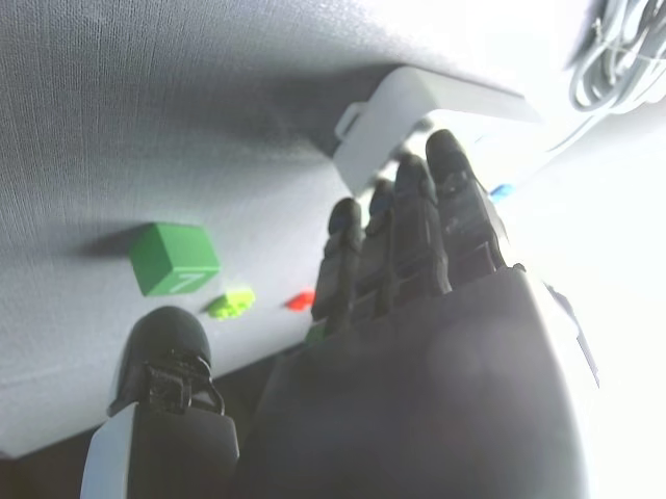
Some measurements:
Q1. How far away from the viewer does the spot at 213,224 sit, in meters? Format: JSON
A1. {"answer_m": 0.202}

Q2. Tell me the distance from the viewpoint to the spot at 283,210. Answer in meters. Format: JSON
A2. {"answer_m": 0.227}

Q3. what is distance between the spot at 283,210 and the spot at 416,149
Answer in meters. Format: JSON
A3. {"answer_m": 0.100}

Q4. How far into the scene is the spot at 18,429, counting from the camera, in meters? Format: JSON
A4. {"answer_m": 0.366}

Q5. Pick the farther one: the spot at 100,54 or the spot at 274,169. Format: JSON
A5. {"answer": "spot at 274,169"}

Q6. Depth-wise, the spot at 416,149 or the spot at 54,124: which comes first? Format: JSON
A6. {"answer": "spot at 54,124"}

